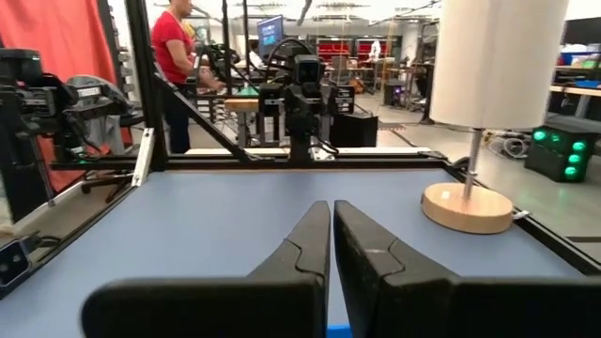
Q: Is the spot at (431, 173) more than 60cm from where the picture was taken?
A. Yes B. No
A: A
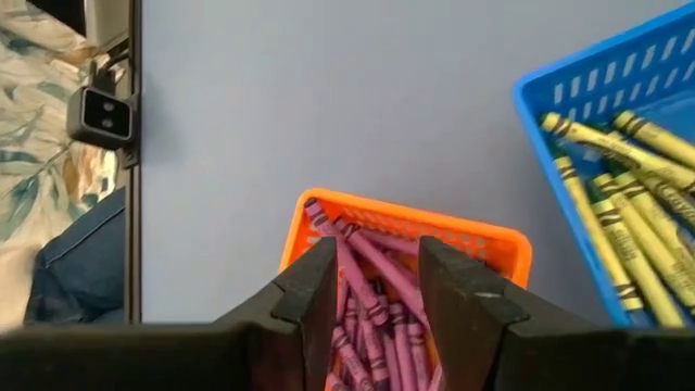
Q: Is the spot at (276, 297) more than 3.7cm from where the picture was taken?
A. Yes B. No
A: A
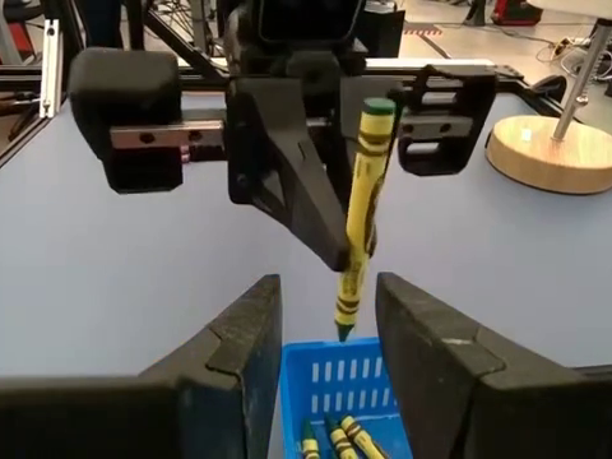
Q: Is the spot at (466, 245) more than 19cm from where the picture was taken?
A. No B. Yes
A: B
